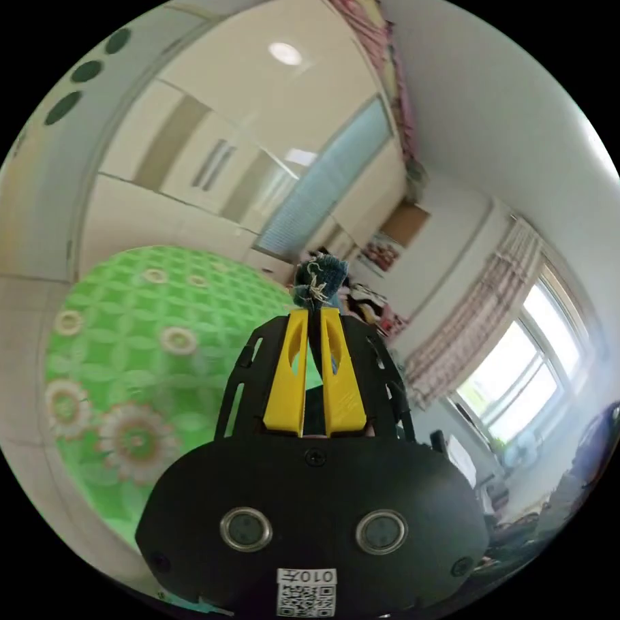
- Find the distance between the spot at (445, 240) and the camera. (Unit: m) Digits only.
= 2.041
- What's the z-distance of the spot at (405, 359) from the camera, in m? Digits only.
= 2.145
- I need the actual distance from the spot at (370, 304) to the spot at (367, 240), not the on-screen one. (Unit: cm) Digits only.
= 86.7
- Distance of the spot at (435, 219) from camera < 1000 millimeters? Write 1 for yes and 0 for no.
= 0
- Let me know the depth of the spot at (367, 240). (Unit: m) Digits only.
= 2.306
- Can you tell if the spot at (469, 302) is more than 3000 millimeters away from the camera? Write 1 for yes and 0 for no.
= 0
